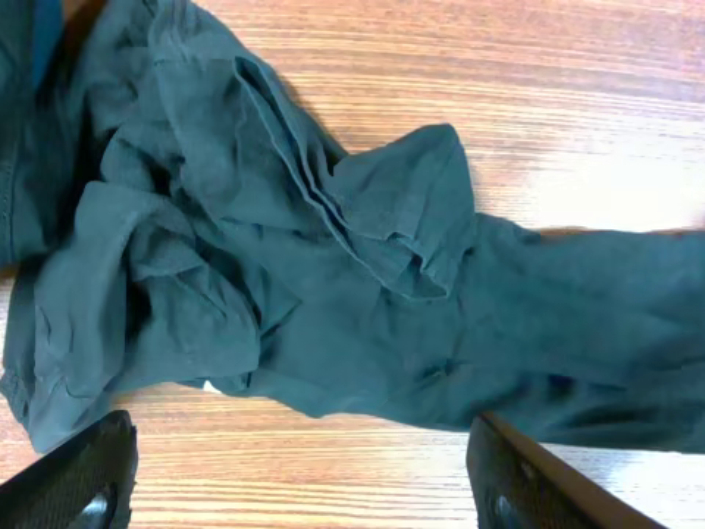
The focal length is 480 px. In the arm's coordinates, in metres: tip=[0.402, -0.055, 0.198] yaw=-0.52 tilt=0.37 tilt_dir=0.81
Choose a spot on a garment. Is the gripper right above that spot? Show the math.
Garment: pixel (284, 269)
Where the gripper would land: (274, 289)
Error right in the picture ≈ 0.005 m
Error up in the picture ≈ 0.013 m
Picture right, in the arm's axes = (cos(yaw), sin(yaw)) = (cos(-0.52), sin(-0.52)) = (0.868, -0.497)
Picture up, in the arm's axes = (-sin(yaw), cos(yaw)) = (0.497, 0.868)
Move = error right × picture right + error up × picture up = 0.005 × (0.868, -0.497) + 0.013 × (0.497, 0.868) = (0.011, 0.009) m
Target = tip + move = (0.402, -0.055) + (0.011, 0.009) = (0.413, -0.046) m
Length of the move = √(0.011² + 0.009²) = 0.014 m
Lined up (within 0.02 m)? 0.014 < 0.02, so yes
